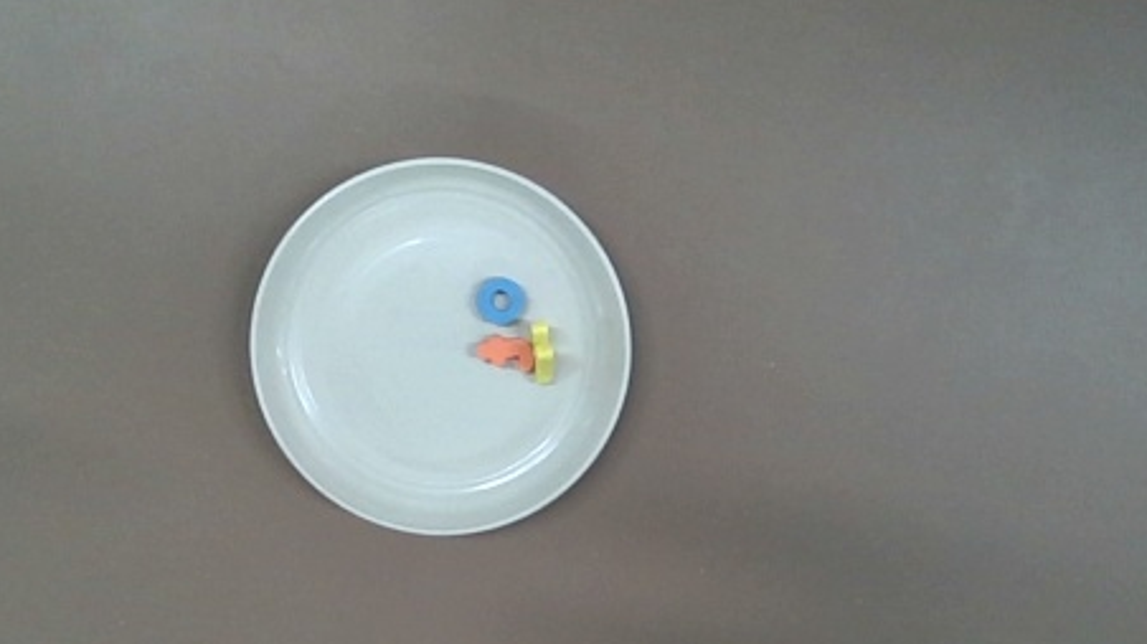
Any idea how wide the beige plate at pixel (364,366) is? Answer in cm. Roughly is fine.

about 20 cm

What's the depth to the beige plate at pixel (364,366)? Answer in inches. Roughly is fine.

about 21 in

